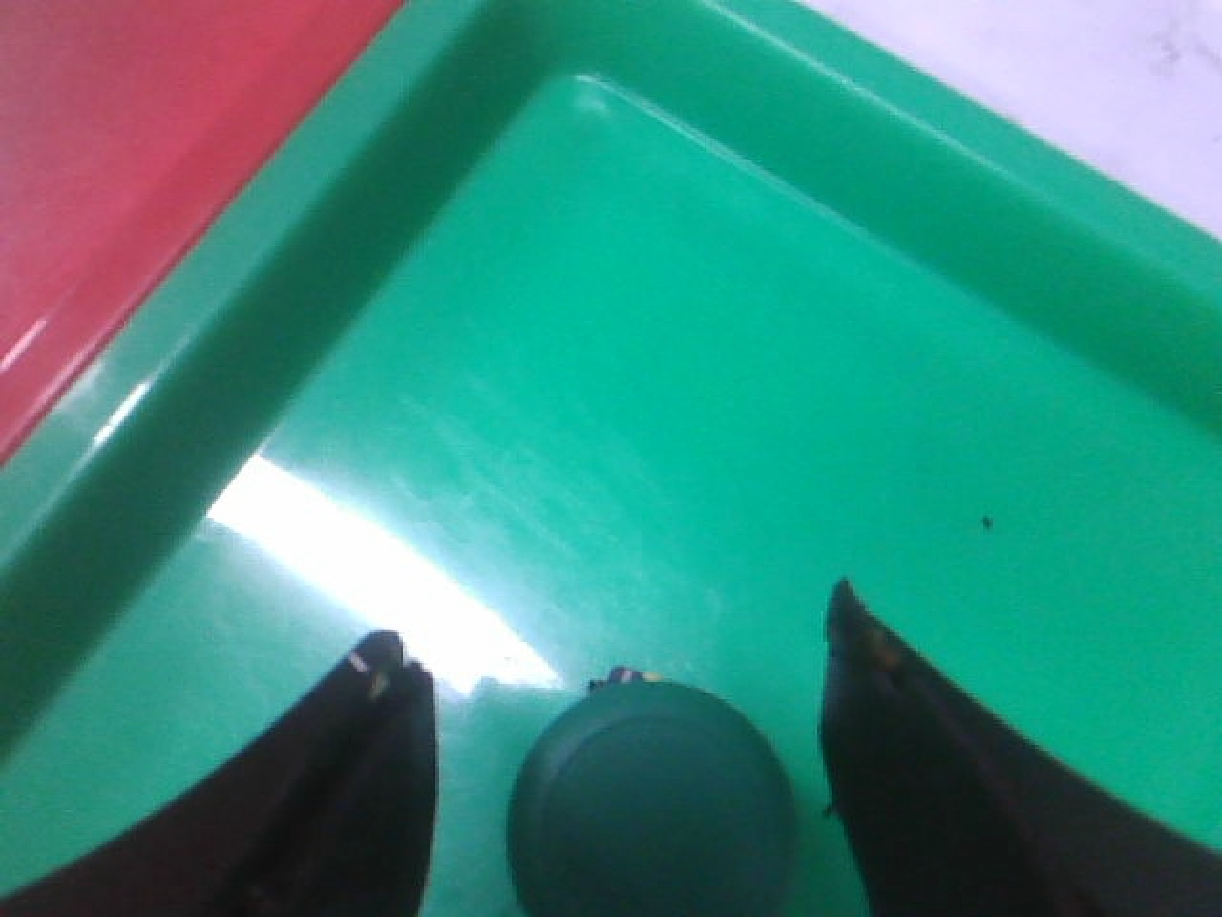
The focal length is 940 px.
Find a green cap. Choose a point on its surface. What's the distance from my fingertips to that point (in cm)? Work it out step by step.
Where the fingertips would meet: pixel (629, 694), depth ≈ 11.7 cm
Green cap: pixel (650, 805), depth ≈ 12.5 cm
Forward = object depth - fingertip depth = 12.5 - 11.7 = 0.8 cm
Right of the fingertips ≈ 0.3 cm
Down from the fingertips ≈ 1.7 cm
Straight-line distance = √(forward² + right² + down²) = √(0.8² + 0.3² + 1.7²) = 1.9 cm
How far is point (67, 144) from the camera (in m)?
0.23
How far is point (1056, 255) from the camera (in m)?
0.21
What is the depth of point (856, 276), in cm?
23.2
